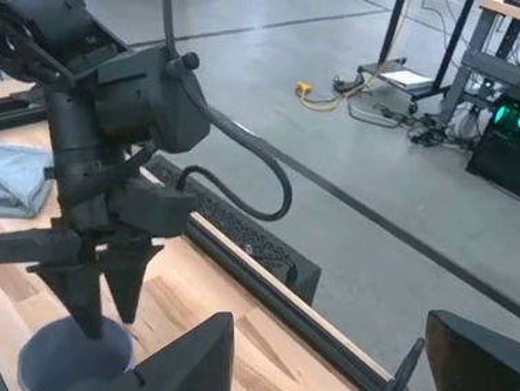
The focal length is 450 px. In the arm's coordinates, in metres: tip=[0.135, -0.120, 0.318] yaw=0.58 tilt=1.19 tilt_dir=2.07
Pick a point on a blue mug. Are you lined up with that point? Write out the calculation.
Blue mug: pixel (68, 364)
Spot straight below the gripper: below the picture
Gap right in the picture ≈ -0.154 m
Gap up in the picture ≈ 0.156 m
Picture right, in the arm's axes = (cos(yaw), sin(yaw)) = (cos(0.58), sin(0.58)) = (0.836, 0.548)
Picture up, in the arm's axes = (-sin(yaw), cos(yaw)) = (-0.548, 0.836)
Move = gap right × picture right + gap up × picture up = -0.154 × (0.836, 0.548) + 0.156 × (-0.548, 0.836) = (-0.214, 0.046) m
Goal = tip + move = (0.135, -0.120) + (-0.214, 0.046) = (-0.079, -0.074) m
Length of the move = √((-0.214)² + 0.046²) = 0.219 m
Lined up (within 0.02 m)? 0.219 ≥ 0.02, so no
